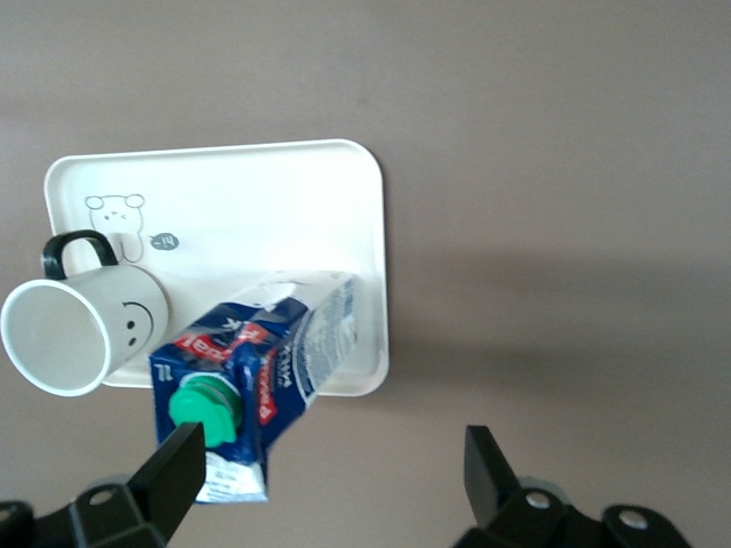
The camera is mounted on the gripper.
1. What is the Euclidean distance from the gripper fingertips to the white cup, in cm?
35.0 cm
